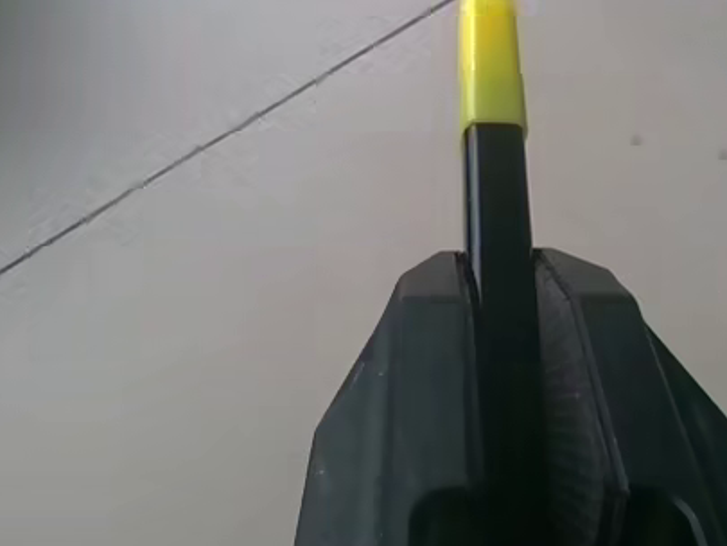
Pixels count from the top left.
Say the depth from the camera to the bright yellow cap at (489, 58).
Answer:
10.3 centimetres.
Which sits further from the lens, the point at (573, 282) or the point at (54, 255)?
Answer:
The point at (54, 255).
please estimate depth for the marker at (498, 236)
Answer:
9.0 centimetres.
